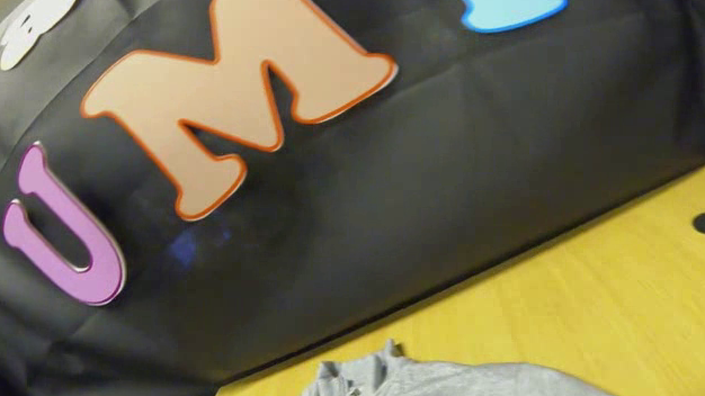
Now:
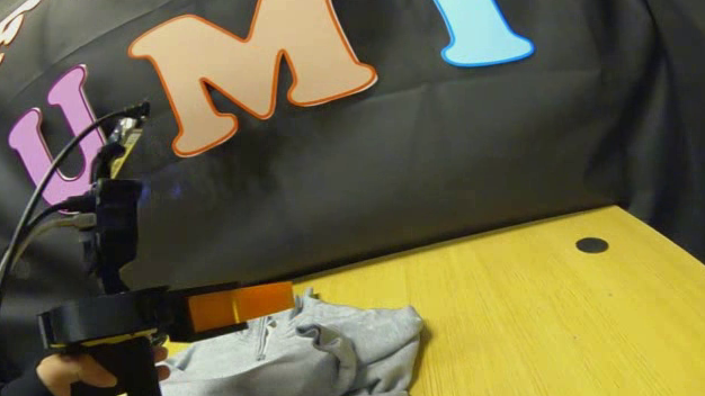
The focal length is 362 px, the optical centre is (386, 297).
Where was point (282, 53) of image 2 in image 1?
[266, 65]
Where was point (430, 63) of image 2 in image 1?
[453, 37]
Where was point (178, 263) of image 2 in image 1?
[236, 337]
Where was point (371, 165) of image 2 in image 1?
[426, 176]
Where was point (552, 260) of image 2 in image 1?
[673, 252]
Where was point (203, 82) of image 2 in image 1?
[184, 125]
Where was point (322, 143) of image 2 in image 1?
[357, 162]
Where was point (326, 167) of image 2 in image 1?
[371, 189]
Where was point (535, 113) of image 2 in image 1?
[594, 72]
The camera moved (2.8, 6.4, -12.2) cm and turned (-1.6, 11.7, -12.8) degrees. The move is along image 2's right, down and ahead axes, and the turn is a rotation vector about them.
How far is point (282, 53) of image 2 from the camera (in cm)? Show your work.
Same point in image 1: (266, 65)
Lens distortion: too large to triangulate
Depth ≈ 46.3 cm
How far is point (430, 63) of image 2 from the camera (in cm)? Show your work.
Same point in image 1: (453, 37)
Lens distortion: too large to triangulate
Depth ≈ 48.6 cm
